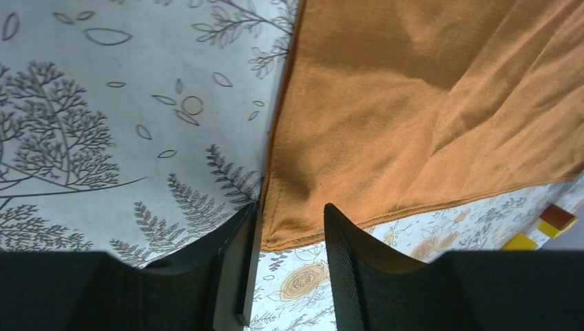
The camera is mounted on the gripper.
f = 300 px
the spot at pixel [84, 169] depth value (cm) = 10.1
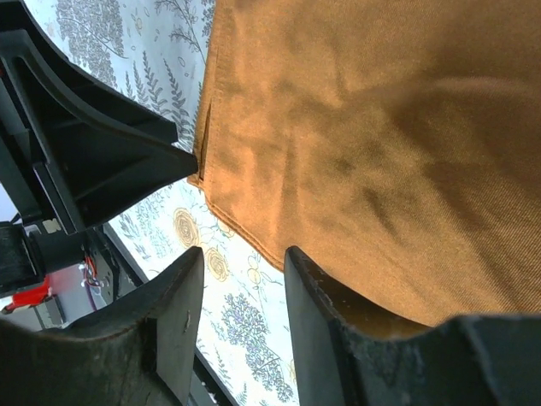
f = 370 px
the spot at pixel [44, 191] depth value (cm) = 17.7
